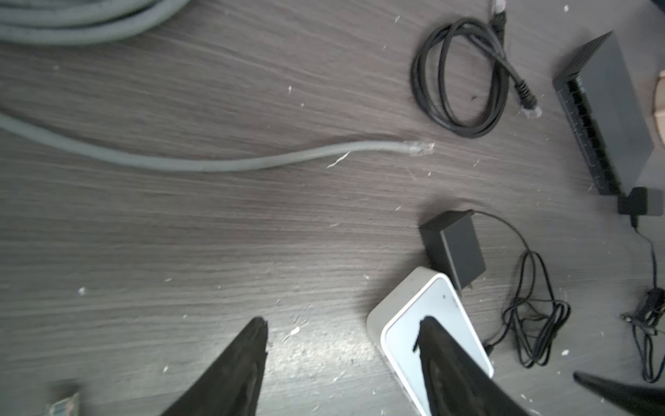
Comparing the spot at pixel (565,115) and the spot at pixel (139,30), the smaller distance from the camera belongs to the spot at pixel (139,30).
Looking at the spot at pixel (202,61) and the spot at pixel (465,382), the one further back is the spot at pixel (202,61).
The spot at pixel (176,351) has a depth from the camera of 5.3 in.
